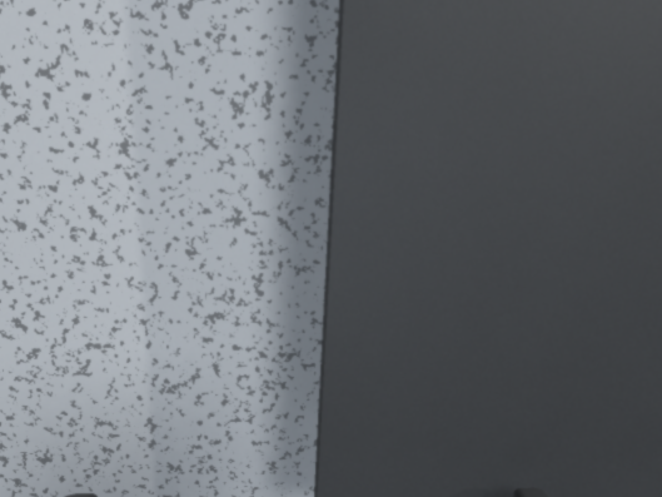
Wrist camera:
Question: Tell which is farther away: the box at (541, 222) or the spot at (31, 163).
Answer: the spot at (31, 163)

Question: From this vantage point, how far off is the spot at (648, 403) in inches?
Answer: ~4.1 inches

Question: Ranking the spot at (555, 306) and the spot at (138, 224) by distance from the camera, which comes out farther?
Answer: the spot at (138, 224)

Question: Estimate the distance that separates the box at (541, 222) and the spot at (555, 306). Measure in inches.
Answer: ~0.7 inches

Question: Could you tell me how far apart the spot at (577, 407) and the spot at (648, 403) really are in inches?
Answer: ~0.6 inches

Question: camera to the spot at (227, 115) distance pls
Measure in inches.
Answer: ~4.7 inches

